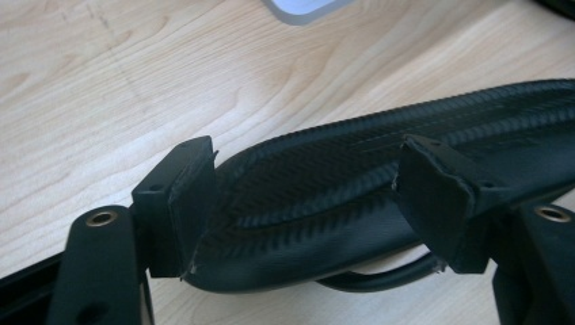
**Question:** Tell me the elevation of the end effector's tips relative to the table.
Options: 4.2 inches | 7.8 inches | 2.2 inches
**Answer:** 4.2 inches

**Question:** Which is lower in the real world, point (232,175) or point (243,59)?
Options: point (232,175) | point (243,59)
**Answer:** point (243,59)

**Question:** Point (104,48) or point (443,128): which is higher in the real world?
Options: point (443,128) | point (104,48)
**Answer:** point (443,128)

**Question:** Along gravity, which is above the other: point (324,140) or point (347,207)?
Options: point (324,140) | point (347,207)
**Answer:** point (347,207)

